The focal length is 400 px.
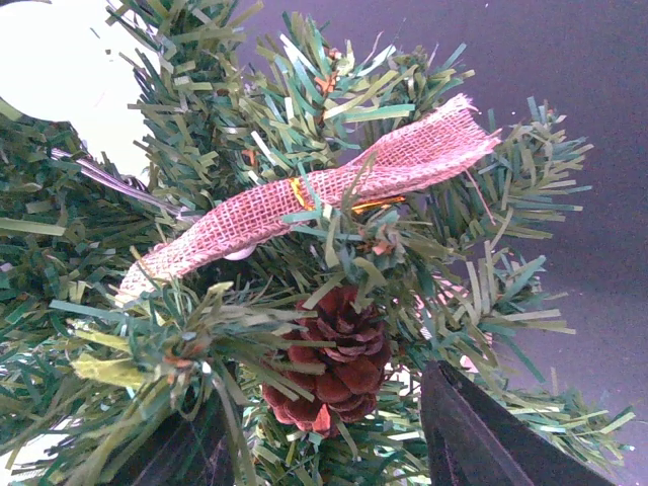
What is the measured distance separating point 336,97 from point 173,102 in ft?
0.145

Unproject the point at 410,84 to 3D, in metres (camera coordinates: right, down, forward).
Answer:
(0.027, -0.048, 0.117)

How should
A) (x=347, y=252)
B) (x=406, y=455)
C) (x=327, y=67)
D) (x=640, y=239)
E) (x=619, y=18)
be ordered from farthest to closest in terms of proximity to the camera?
(x=619, y=18) → (x=640, y=239) → (x=406, y=455) → (x=327, y=67) → (x=347, y=252)

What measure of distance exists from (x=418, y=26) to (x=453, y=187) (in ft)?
1.088

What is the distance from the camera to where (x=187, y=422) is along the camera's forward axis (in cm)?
6.5

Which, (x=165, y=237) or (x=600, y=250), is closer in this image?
(x=165, y=237)

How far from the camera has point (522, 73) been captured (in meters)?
0.321

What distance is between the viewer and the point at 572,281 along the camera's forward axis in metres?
0.270

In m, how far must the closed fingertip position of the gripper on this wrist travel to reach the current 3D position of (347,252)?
0.040

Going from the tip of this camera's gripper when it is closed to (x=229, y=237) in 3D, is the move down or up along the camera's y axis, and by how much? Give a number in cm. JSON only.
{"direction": "up", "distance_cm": 3.5}

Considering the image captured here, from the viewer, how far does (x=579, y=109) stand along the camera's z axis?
289 millimetres

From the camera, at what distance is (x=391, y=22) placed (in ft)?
1.392

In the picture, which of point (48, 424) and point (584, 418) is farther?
point (584, 418)

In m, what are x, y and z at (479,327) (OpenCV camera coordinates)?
(0.040, 0.021, 0.100)

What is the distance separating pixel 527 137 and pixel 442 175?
47 millimetres

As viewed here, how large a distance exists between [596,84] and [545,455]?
0.323 m

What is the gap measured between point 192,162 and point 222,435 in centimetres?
7.7

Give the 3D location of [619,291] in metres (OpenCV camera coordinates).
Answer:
(0.193, 0.030, 0.253)

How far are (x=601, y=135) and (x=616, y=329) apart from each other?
13.5 centimetres

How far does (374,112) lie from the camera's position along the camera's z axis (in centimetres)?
10.2

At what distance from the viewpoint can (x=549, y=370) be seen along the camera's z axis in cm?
26.9

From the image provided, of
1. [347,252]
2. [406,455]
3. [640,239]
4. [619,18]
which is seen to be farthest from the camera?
[619,18]

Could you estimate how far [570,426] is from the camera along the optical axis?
142 millimetres

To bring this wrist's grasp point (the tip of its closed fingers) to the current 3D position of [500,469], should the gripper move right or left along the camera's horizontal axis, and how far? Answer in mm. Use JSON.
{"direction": "right", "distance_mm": 22}

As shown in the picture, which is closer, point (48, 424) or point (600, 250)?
point (48, 424)

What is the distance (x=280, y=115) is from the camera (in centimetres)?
10.8

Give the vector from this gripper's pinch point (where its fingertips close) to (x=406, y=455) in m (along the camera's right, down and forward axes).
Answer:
(0.026, 0.036, 0.034)
